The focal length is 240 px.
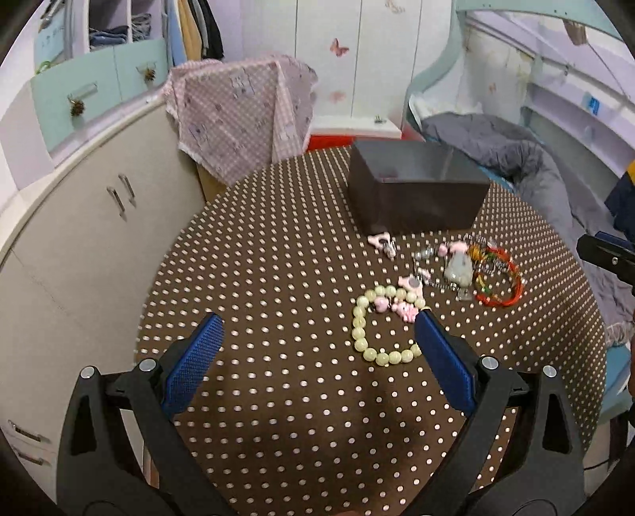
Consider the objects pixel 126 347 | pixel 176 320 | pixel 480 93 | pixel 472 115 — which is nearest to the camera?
pixel 176 320

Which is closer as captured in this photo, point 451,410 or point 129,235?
point 451,410

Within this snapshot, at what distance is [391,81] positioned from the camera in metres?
1.329

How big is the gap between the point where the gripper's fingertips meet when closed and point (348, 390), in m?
0.065

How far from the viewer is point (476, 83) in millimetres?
1236

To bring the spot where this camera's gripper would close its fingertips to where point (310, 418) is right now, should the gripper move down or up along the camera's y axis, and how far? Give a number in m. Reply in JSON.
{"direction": "down", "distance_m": 0.075}

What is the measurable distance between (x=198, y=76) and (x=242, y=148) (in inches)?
14.76

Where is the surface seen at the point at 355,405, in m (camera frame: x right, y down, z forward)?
(0.024, 0.104, 0.134)

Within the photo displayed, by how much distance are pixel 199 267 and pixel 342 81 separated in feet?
5.247

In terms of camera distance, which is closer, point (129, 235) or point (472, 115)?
point (129, 235)

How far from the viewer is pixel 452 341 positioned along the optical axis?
82 millimetres

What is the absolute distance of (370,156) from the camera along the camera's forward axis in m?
0.225

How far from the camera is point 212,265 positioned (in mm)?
214

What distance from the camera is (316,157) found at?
0.362 m

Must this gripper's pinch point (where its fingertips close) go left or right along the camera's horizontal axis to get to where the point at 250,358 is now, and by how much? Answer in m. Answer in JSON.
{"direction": "left", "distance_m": 0.049}

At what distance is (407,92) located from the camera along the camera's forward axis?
1372mm

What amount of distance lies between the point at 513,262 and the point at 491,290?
0.212 feet

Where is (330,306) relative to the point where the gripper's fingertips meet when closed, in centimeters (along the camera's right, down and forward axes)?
(0.9, 1.3, 5.7)

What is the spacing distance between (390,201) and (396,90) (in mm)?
1620

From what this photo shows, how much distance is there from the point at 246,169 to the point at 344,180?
79.1 cm

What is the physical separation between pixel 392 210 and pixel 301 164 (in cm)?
17.9

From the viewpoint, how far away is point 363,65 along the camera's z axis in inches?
49.46

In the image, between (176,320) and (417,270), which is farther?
(417,270)

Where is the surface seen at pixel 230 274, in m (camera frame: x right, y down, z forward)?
(-0.078, 0.026, 0.206)

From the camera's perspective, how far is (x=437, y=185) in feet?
0.668

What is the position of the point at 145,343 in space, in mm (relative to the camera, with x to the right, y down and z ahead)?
(-143, 80, 153)

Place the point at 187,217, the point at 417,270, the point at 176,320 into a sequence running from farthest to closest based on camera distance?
the point at 187,217, the point at 417,270, the point at 176,320
